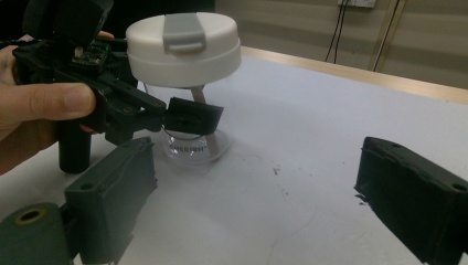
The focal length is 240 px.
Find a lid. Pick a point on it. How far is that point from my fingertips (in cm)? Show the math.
Where the fingertips would meet: pixel (252, 146), depth ~ 11.2 cm
Lid: pixel (184, 51), depth ~ 14.2 cm
Ahead = object depth - fingertip depth = 14.2 - 11.2 = 3.0 cm
Right of the fingertips ~ -3.8 cm
Down from the fingertips ~ -5.4 cm
Distance = sqrt(ahead**2 + right**2 + down**2) = sqrt(3.0**2 + (-3.8)**2 + (-5.4)**2) = 7.3 cm
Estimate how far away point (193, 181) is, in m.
0.204
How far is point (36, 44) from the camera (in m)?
0.147
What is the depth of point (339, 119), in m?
0.269
